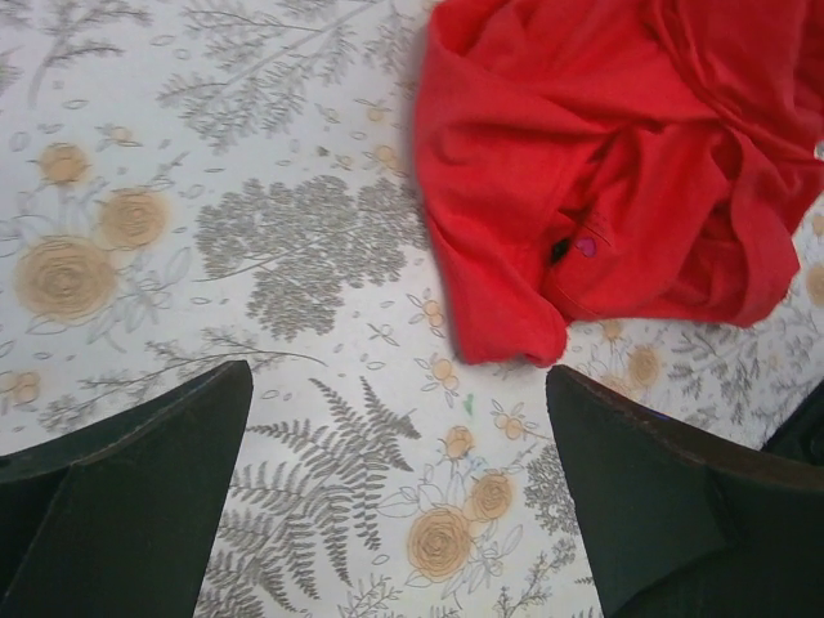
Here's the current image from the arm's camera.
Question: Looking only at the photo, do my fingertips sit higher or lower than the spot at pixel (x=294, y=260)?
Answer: Lower.

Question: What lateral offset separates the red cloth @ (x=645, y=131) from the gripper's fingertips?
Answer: Right 15 centimeters.

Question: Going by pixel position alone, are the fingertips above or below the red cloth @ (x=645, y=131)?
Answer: Below.

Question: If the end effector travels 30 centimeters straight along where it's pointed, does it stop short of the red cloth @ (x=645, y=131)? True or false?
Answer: False.

